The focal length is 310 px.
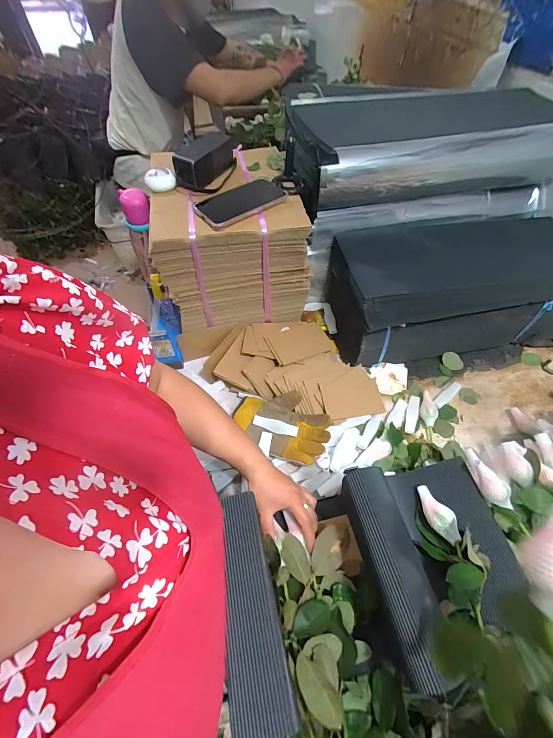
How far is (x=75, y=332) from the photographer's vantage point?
25.8 cm

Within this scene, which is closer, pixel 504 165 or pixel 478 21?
pixel 504 165

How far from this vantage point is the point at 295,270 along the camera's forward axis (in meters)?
0.650

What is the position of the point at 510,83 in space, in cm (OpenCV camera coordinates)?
(62.9, -76.5, 82.8)

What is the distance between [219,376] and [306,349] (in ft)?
0.682

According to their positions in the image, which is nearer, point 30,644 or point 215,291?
point 30,644

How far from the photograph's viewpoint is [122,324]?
290 mm

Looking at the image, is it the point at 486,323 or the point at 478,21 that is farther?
the point at 478,21

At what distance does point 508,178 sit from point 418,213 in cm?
21.7

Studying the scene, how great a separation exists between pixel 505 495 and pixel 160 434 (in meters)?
0.473

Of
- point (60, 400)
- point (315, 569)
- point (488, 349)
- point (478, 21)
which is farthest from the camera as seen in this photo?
point (478, 21)

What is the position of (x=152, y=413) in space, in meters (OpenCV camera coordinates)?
(-0.114, 0.041, 0.284)

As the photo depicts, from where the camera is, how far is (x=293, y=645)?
36.8 centimetres

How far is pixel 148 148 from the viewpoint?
1.233 m

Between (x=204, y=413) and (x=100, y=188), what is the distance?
227.9cm

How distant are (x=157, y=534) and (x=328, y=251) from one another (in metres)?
0.713

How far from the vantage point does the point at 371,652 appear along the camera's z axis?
385 mm

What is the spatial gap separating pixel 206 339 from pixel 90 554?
20.83 inches

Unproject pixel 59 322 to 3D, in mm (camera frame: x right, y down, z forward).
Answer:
(-171, -37, 243)

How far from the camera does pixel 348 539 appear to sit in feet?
1.448

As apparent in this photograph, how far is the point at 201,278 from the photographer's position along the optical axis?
0.599 m

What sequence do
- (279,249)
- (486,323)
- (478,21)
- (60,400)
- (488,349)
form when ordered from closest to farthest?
(60,400) < (279,249) < (486,323) < (488,349) < (478,21)

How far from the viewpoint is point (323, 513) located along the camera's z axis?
19.93 inches
